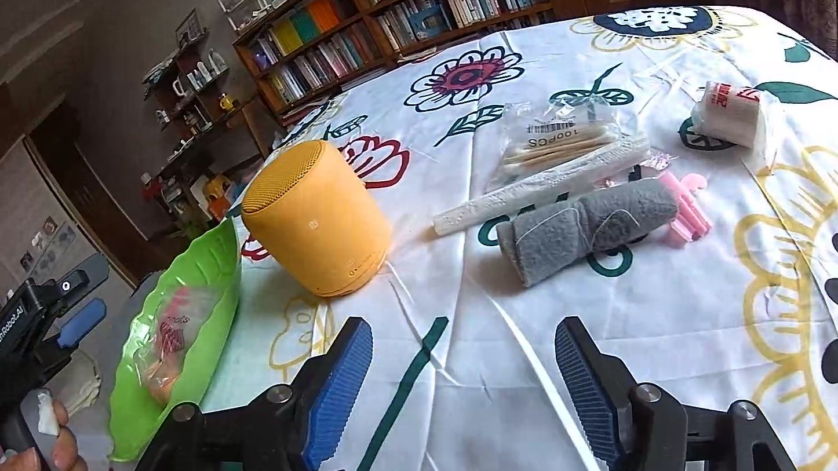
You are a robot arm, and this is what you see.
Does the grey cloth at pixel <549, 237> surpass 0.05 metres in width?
no
